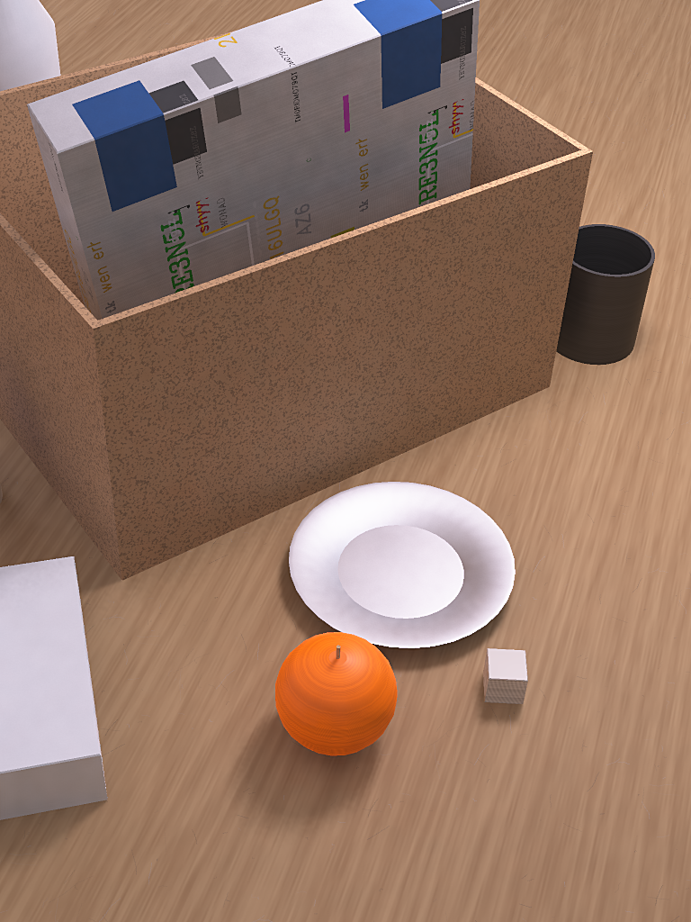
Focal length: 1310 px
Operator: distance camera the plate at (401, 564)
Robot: 94 cm
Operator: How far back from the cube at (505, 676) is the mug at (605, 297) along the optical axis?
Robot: 24 cm
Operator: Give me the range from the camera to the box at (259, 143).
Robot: 84 cm
